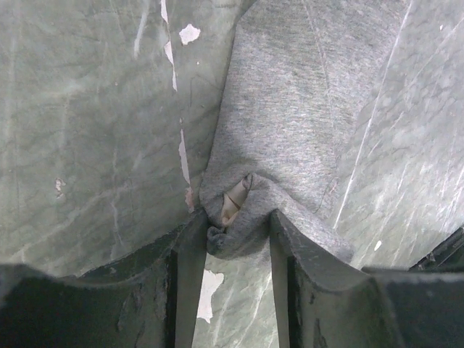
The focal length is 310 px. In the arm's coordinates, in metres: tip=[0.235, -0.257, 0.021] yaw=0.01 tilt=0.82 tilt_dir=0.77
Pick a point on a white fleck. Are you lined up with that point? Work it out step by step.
White fleck: pixel (212, 278)
Spot straight below the gripper: (236, 212)
Error right in the image ≈ -0.005 m
Error up in the image ≈ -0.045 m
Image right, in the arm's axes = (cos(yaw), sin(yaw)) = (cos(0.01), sin(0.01)) = (1.000, 0.010)
Image up, in the arm's axes = (-sin(yaw), cos(yaw)) = (-0.010, 1.000)
Move = error right * image right + error up * image up = -0.005 * (1.000, 0.010) + (-0.045) * (-0.010, 1.000) = (-0.005, -0.045) m
New position = tip + move = (0.235, -0.257) + (-0.005, -0.045) = (0.230, -0.302) m
Distance to move = sqrt((-0.005)^2 + (-0.045)^2) = 0.045 m
Lined up (within 0.02 m)? 0.045 >= 0.02, so no
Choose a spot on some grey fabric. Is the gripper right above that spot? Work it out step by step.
Grey fabric: pixel (304, 64)
Spot straight below the gripper: (236, 212)
Error right in the image ≈ 0.041 m
Error up in the image ≈ 0.067 m
Image right, in the arm's axes = (cos(yaw), sin(yaw)) = (cos(0.01), sin(0.01)) = (1.000, 0.010)
Image up, in the arm's axes = (-sin(yaw), cos(yaw)) = (-0.010, 1.000)
Move = error right * image right + error up * image up = 0.041 * (1.000, 0.010) + 0.067 * (-0.010, 1.000) = (0.040, 0.067) m
New position = tip + move = (0.235, -0.257) + (0.040, 0.067) = (0.275, -0.190) m
Distance to move = sqrt(0.040^2 + 0.067^2) = 0.078 m
Lined up (within 0.02 m)? 0.078 >= 0.02, so no
